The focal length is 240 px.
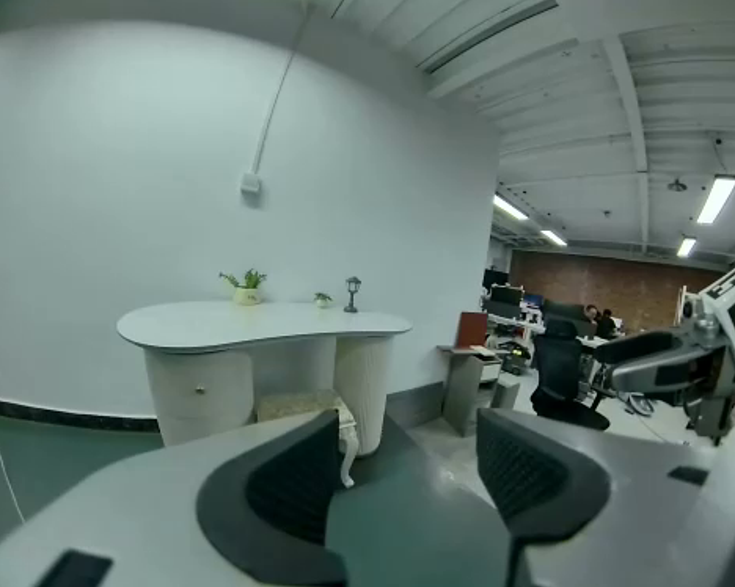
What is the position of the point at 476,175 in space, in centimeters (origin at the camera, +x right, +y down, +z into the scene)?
(102.1, -117.0, 199.6)

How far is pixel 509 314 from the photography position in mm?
3952

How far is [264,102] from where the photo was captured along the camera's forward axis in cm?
112.1

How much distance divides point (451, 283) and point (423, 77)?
1819 mm

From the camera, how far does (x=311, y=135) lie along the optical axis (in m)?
1.287

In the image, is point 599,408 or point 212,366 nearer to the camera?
point 212,366

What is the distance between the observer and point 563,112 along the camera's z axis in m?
1.422

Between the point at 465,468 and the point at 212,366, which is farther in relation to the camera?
the point at 465,468

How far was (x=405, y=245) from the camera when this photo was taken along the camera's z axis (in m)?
1.738

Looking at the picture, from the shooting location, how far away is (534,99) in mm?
1448

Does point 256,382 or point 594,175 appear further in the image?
point 594,175

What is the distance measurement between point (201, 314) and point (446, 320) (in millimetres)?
1843

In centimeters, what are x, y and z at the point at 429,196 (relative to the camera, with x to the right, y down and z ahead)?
(47.7, -77.9, 176.9)

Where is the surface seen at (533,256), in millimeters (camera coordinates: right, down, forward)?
(4770, -1111, 5798)

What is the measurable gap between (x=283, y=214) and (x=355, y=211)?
0.453m

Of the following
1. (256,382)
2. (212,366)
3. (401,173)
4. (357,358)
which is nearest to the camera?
(212,366)

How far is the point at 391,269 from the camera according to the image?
5.618 ft

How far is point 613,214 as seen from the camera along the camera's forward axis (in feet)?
9.340

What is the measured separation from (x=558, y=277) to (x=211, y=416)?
24.322 feet

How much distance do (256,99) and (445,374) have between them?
261.3 cm

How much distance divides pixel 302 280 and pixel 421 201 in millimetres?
1070

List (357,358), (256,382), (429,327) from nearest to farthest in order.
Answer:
(357,358)
(256,382)
(429,327)

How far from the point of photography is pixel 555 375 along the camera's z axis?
1.652 meters
